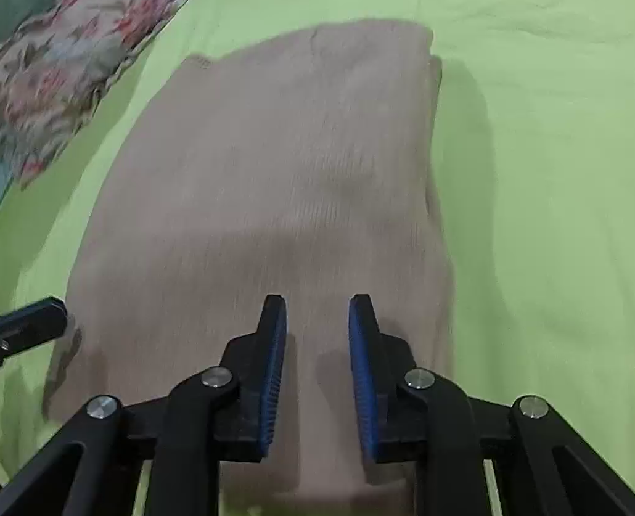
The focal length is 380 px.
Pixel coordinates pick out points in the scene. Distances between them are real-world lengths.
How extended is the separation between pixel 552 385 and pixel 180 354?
0.156 metres

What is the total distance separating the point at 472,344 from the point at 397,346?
0.225ft

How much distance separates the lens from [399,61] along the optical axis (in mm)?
179

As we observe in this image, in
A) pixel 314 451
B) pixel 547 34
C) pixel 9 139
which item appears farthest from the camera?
pixel 9 139

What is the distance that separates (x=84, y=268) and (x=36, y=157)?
1.488 feet

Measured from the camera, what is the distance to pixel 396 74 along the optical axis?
17.4 cm

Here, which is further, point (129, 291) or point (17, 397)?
point (17, 397)

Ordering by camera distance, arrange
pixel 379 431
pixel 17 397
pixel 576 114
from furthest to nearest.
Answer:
pixel 17 397 > pixel 576 114 > pixel 379 431

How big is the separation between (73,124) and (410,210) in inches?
22.39

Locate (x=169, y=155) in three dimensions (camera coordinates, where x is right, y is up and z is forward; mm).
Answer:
(-90, 60, 211)

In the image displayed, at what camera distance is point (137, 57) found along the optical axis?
46.8cm

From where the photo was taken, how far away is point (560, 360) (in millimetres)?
128

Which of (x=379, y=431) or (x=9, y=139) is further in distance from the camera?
(x=9, y=139)

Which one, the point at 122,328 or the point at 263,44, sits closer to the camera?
the point at 122,328

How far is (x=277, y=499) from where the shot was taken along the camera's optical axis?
0.401 ft

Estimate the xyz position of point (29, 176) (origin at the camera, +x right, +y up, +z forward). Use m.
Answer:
(-0.473, 0.119, 0.481)

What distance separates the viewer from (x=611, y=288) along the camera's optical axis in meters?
0.128

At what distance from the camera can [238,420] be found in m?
0.075

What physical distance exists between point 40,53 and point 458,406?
665 mm

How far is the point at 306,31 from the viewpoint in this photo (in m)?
0.235

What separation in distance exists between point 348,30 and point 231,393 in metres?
0.227

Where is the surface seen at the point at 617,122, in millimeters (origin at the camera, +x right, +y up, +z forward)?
(168, 69, 153)

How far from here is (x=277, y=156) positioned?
17.3 centimetres
